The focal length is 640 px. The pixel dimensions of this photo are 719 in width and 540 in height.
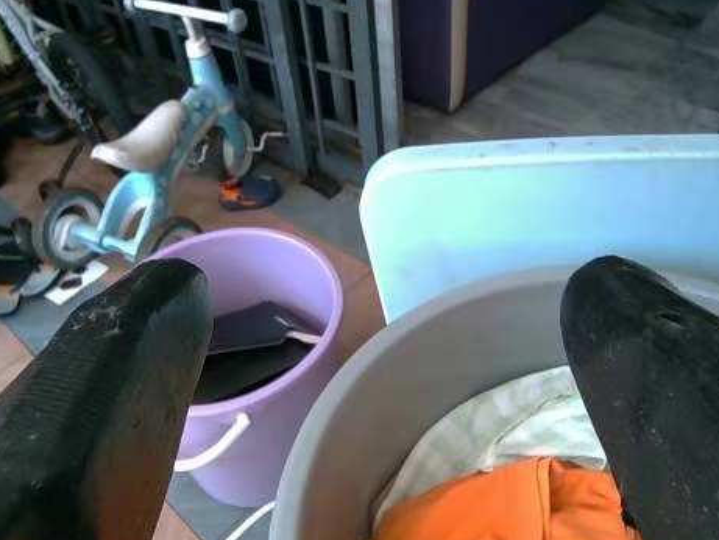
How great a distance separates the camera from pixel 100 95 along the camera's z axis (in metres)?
1.330

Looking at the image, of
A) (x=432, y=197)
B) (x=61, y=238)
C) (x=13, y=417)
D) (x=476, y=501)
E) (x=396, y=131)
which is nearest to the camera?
(x=13, y=417)

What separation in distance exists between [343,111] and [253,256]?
19.98 inches

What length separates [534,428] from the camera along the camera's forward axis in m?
0.390

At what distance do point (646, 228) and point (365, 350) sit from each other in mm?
194

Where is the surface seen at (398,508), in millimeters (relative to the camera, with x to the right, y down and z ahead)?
(23, 141, 379)

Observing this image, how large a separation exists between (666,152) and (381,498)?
0.271 meters

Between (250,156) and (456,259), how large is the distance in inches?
40.70

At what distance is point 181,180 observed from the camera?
1.430 meters

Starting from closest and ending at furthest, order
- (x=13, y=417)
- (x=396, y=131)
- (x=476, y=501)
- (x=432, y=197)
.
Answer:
(x=13, y=417) < (x=476, y=501) < (x=432, y=197) < (x=396, y=131)

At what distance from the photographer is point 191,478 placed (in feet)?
3.103

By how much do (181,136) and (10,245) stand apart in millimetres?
432

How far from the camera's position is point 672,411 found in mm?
73

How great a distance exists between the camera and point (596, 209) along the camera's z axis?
39.8cm

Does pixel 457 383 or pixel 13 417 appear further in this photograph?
pixel 457 383

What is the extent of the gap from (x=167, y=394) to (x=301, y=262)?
801 mm

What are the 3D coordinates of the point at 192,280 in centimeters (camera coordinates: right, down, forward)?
(-2.5, 0.2, 9.6)

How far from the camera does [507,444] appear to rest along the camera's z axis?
1.265 feet

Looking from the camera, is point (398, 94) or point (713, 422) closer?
point (713, 422)

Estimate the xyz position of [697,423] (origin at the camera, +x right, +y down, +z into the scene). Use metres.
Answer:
(0.036, 0.016, 0.068)

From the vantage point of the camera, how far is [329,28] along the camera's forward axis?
1195mm

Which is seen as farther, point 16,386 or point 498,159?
point 498,159

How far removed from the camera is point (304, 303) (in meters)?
0.906
